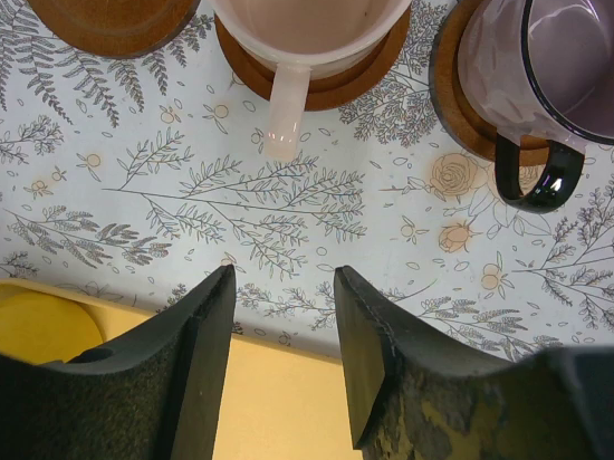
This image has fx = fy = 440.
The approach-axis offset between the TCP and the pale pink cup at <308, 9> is 16.6 cm.
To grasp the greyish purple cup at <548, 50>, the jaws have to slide right.
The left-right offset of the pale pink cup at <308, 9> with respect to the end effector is 1.3 cm to the right.
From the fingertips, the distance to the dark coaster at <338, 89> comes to 13.9 cm.
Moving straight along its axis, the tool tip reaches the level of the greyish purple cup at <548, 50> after 14.2 cm.
